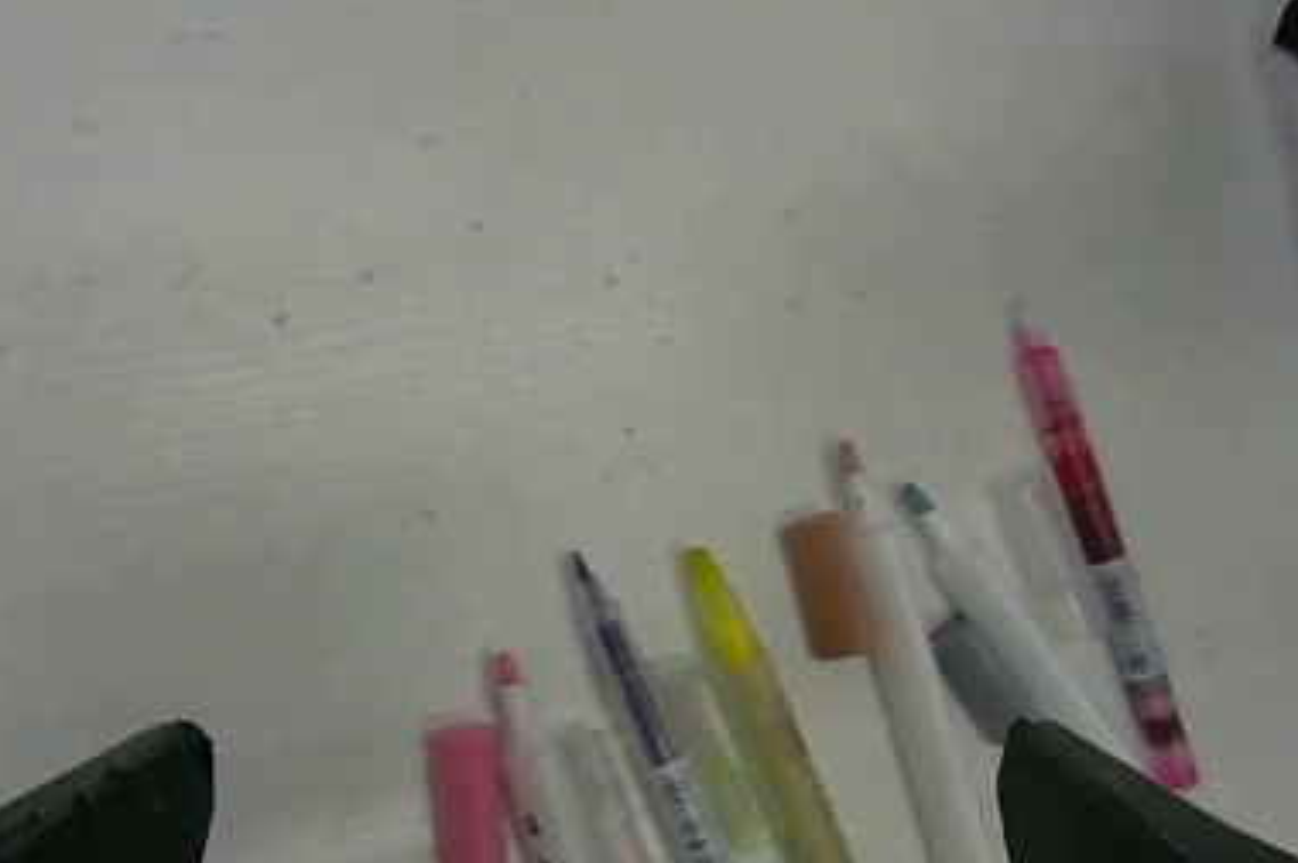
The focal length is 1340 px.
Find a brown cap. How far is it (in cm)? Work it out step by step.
Position in the image: (816, 542)
Edges: (808, 515), (844, 658)
Size in pixels = √((844 - 808)² + (658 - 515)²) = 147 px
Actual size ≈ 3.1 cm
Distance = focal length · actual size / size in pixels = 1340 · 3.1 / 147 = 28.3 cm
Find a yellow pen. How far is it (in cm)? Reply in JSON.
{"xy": [816, 844], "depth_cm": 27.9}
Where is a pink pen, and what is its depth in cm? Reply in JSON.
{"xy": [1135, 648], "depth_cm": 31.7}
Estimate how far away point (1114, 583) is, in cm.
31.6
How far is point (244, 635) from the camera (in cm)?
24.3
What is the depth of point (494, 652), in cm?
26.1
